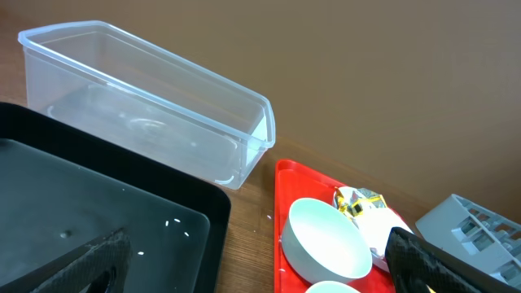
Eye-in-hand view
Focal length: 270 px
<question>The black tray at (97, 220) on the left side of the tool? Return a boolean.</question>
<answer>true</answer>
<question>From the tips of the fingers, how far forward along the approach axis is the black tray at (97, 220)? Answer in inches.</question>
<answer>4.9in</answer>
